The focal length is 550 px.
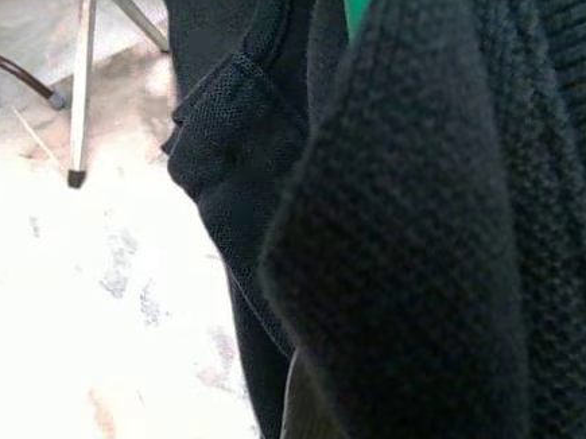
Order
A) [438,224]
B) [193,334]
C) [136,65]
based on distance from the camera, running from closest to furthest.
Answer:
[438,224] → [193,334] → [136,65]

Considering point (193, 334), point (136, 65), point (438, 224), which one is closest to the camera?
point (438, 224)

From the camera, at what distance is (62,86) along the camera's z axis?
1.188 m

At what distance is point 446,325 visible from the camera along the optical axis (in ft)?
0.200

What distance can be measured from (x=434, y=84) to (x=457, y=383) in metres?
0.035

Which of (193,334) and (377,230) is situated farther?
(193,334)

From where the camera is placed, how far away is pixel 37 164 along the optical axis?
1049mm

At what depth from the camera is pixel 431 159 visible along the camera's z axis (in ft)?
0.200

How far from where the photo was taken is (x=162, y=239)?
3.157 ft

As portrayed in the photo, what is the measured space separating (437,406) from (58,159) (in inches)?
43.52

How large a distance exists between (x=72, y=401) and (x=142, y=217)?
334 millimetres

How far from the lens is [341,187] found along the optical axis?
6.3cm

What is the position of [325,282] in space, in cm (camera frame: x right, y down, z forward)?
(0.4, 0.8, 6.5)

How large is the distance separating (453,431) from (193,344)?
83.0cm

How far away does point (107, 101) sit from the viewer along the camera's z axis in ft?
3.819

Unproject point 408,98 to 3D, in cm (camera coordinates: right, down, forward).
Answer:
(1.3, -1.4, 6.1)

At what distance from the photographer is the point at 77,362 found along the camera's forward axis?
0.825 metres

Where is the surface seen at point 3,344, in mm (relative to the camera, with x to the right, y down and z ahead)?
(-434, 188, 841)

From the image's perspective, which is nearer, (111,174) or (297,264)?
(297,264)

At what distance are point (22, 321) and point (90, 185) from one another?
27.9 centimetres

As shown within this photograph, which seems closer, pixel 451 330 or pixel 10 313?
pixel 451 330

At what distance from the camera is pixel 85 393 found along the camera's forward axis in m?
0.799
